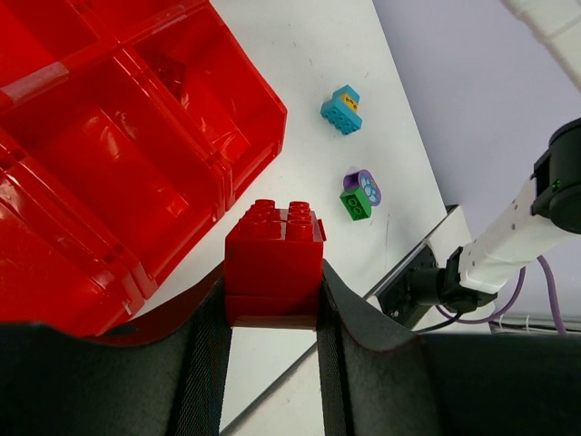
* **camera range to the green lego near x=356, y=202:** 544 millimeters
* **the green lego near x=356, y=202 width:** 37 millimeters
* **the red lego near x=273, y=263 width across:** 31 millimeters
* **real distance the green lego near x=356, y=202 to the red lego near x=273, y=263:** 447 millimeters
